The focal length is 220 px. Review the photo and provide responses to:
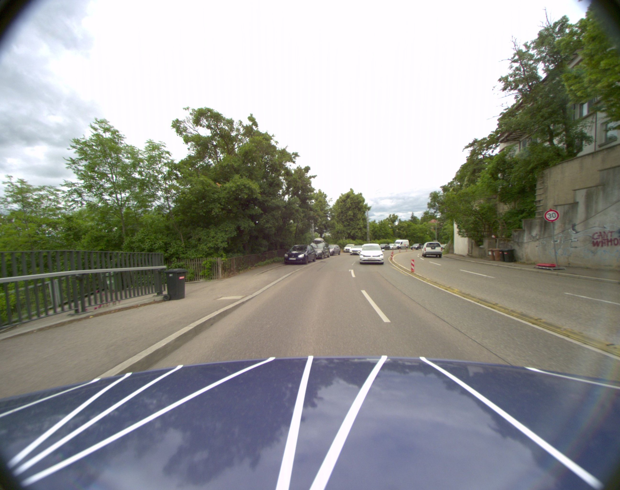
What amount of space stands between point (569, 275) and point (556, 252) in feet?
8.88

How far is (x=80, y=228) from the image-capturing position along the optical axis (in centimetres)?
1110

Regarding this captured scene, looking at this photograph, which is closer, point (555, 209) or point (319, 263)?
point (555, 209)

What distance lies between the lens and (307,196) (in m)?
18.0

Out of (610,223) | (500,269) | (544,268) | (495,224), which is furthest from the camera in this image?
(495,224)

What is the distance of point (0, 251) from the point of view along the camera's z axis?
9.20 m

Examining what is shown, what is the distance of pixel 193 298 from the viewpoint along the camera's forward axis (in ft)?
24.0

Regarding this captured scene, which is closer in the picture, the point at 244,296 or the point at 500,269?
the point at 244,296

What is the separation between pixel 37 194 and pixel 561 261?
27261mm

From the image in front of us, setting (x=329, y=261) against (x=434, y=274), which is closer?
(x=434, y=274)

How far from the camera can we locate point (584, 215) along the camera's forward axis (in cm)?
1031

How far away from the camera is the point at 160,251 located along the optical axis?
9.82 m

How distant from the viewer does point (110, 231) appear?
35.7ft

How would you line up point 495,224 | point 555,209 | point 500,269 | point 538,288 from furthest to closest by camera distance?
point 495,224
point 500,269
point 555,209
point 538,288

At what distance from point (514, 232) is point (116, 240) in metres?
23.5

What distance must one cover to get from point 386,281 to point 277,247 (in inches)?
448

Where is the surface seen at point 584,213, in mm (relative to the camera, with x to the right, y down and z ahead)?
(12941, -1587, 10288)

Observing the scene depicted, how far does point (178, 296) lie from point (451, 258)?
2597cm

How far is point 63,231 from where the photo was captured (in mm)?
10770

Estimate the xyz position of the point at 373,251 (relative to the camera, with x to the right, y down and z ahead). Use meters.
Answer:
(5.11, 0.34, 17.77)

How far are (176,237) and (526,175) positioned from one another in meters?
23.0

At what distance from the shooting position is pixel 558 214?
460 inches

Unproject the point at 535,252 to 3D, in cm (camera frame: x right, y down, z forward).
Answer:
(1340, 27, 1299)
